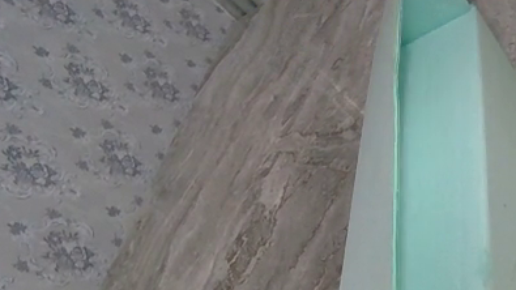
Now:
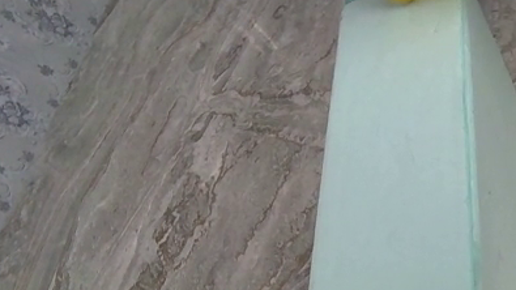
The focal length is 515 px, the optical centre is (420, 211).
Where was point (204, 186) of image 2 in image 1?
[268, 213]
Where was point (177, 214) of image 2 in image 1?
[245, 238]
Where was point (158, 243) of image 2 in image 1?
[229, 263]
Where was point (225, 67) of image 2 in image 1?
[291, 113]
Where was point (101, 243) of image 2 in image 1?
[186, 266]
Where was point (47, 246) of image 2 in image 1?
[146, 271]
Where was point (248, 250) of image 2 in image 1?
[298, 264]
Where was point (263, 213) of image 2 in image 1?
[312, 232]
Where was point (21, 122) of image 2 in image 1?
[135, 172]
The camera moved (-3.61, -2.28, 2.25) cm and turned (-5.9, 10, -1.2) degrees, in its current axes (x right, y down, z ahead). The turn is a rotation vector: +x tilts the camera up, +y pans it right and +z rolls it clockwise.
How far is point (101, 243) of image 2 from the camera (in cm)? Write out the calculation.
Match in image 1: (186, 266)
Lens distortion: small
With the camera's turn undone = (186, 266) rotated by (5.9, -10, 1.2) degrees = (68, 209)
Parallax in y = 209 - 243 = -34 px
Pixels from centre = 209 - 211 = -2 px
Depth = (focal length × move down - pixels from centre × move ahead) / parallax = (515 × (-2.28) - (-2) × 2.25) / (-34) = (-1174.2 - (-4.5)) / (-34) = -1169.7 / (-34) = 34.4 cm
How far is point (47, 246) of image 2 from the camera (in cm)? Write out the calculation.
Match in image 1: (146, 271)
Lens distortion: too large to triangulate
Estimated depth ≈ 37.5 cm
